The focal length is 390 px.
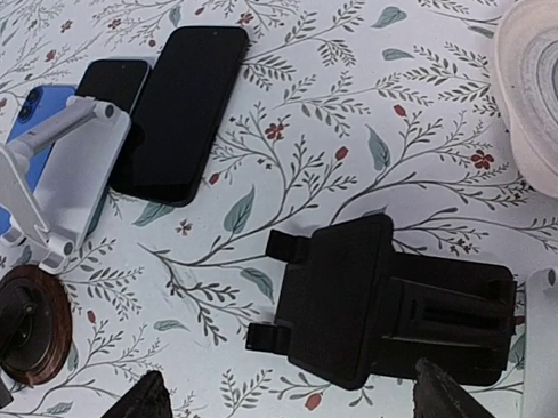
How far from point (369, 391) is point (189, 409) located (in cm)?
10.7

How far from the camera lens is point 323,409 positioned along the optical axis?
0.20m

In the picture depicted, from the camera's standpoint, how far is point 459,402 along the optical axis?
7.0cm

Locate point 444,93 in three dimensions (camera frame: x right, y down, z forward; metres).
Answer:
(0.114, -0.079, 0.242)

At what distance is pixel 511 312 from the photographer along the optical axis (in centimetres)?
17.1

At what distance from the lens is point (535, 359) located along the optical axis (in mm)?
179

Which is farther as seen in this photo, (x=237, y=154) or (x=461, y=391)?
(x=237, y=154)

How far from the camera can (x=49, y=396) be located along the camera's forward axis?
0.23 metres

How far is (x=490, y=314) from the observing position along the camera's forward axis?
0.551 feet

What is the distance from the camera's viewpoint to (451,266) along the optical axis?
19.9cm

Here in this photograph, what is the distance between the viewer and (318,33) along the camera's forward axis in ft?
0.90

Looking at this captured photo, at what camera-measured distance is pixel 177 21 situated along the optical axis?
1.013 ft

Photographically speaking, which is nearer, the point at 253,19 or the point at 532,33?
the point at 532,33

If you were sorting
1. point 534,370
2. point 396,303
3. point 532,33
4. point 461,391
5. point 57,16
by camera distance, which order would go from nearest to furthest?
point 461,391
point 396,303
point 534,370
point 532,33
point 57,16

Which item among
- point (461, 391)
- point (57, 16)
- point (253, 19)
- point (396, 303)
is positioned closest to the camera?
point (461, 391)

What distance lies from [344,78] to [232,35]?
93 millimetres

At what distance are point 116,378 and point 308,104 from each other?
22.6 cm

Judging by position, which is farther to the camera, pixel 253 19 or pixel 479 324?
pixel 253 19

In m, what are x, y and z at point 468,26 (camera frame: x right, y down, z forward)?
(0.148, -0.141, 0.255)

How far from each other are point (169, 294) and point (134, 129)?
0.403 ft

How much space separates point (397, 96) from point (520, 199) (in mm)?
107

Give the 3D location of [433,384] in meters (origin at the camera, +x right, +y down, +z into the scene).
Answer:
(0.035, 0.041, 0.079)

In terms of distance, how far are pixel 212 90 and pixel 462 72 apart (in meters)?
0.18
